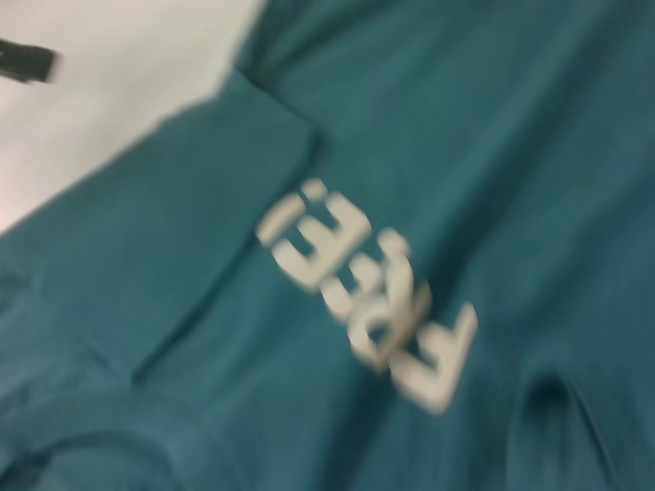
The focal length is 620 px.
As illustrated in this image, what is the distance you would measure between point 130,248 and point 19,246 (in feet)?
0.311

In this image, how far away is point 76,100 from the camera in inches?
20.60

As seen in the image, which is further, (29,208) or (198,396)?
(29,208)

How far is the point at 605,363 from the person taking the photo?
267 mm

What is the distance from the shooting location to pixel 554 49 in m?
0.357

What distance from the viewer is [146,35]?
53.4cm

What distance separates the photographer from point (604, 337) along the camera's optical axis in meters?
0.275

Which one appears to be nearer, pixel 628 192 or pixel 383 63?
pixel 628 192

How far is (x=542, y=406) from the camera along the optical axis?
0.849 feet

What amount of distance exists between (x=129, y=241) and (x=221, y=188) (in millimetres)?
70

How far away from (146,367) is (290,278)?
0.096m

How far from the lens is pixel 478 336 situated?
28.9cm

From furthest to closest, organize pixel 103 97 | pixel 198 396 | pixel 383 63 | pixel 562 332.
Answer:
1. pixel 103 97
2. pixel 383 63
3. pixel 198 396
4. pixel 562 332

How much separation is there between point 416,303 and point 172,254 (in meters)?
0.166

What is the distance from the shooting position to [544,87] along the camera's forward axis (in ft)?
1.124

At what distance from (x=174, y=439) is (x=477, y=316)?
0.168 meters

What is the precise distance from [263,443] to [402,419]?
2.68 inches

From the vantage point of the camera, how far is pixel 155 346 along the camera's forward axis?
36.0 centimetres

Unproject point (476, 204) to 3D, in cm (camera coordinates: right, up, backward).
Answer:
(7.5, 2.3, -32.7)

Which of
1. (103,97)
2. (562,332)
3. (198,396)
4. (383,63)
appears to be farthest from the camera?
(103,97)

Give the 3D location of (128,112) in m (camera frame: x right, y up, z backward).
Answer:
(-0.161, 0.108, -0.491)

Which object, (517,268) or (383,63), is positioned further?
(383,63)

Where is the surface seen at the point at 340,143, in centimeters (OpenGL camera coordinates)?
(0.4, 6.6, -39.1)
